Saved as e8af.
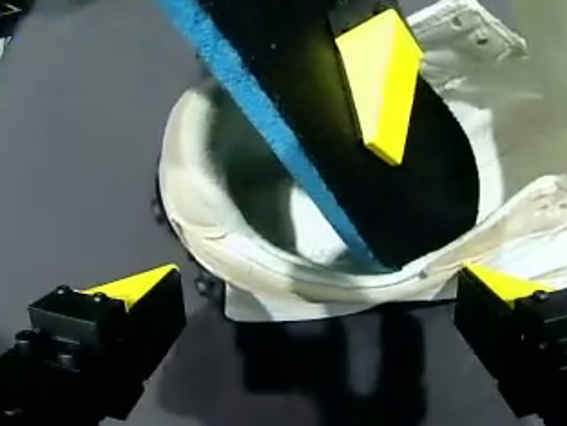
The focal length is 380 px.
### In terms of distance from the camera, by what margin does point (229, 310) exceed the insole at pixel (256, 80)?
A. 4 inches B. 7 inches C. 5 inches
C

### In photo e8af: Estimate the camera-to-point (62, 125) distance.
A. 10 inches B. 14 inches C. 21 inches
A

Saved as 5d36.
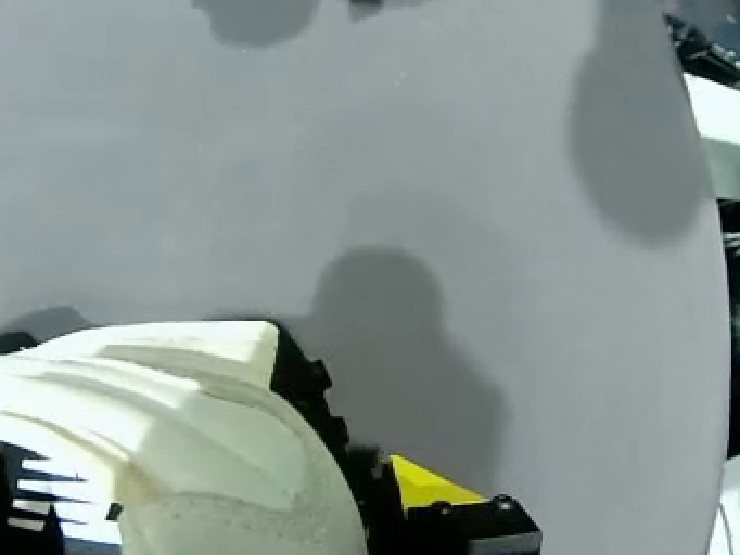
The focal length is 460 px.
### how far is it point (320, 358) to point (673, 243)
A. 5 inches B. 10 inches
B

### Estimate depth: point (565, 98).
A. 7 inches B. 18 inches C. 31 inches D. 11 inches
D

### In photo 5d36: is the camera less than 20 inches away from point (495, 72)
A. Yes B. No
A

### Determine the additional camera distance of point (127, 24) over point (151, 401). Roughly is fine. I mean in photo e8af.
3 inches

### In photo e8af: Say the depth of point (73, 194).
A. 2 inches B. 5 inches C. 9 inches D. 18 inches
C

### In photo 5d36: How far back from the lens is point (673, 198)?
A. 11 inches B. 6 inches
A

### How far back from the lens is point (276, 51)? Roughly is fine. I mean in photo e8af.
3 inches

